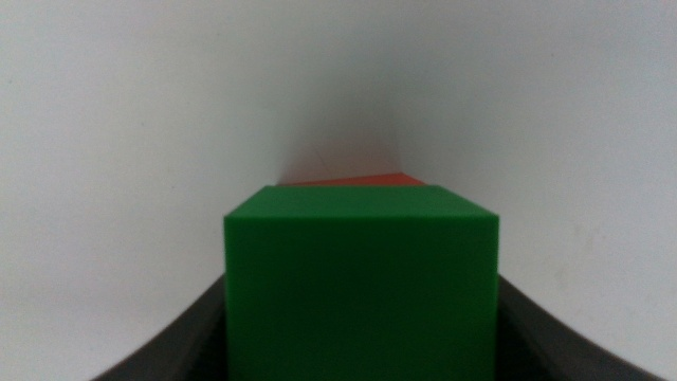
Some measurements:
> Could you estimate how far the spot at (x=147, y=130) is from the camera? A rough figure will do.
Approximately 17 cm
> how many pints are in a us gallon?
there are 8 pints in a us gallon.
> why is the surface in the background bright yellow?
it isn't yellow, the surface is a pale grey or white.
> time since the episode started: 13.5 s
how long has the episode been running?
13.5 seconds
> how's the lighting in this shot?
rather dim, with soft shadows
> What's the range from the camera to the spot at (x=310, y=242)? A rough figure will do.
Approximately 9 cm
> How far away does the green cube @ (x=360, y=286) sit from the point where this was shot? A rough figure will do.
Approximately 9 cm
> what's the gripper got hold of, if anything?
it looks like it's holding a green block between its dark fingers.
